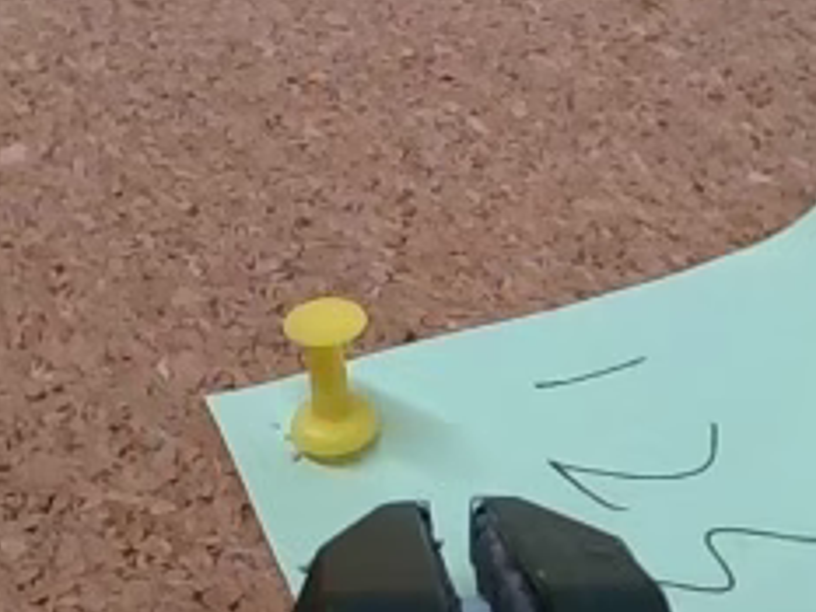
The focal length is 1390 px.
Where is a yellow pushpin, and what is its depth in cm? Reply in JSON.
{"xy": [334, 379], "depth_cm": 11.3}
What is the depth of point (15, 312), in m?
0.127
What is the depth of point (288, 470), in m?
0.115
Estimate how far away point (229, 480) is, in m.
0.114
